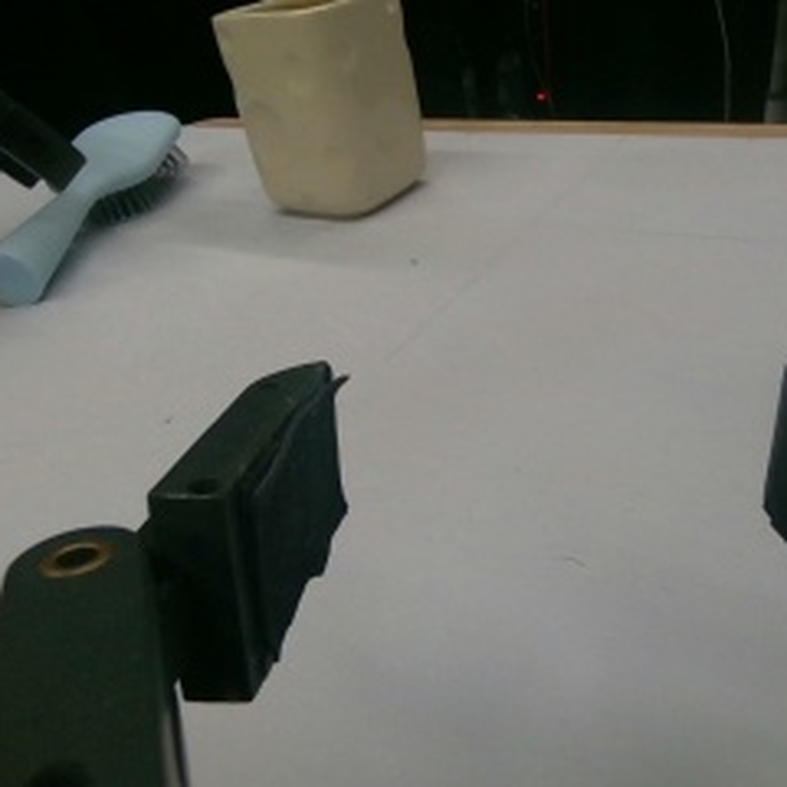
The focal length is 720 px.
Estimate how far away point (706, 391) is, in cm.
23.5
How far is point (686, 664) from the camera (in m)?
0.157
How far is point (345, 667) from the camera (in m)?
0.165
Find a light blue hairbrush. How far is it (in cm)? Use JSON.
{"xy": [129, 149], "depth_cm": 45.5}
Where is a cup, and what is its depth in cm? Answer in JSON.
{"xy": [316, 57], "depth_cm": 34.8}
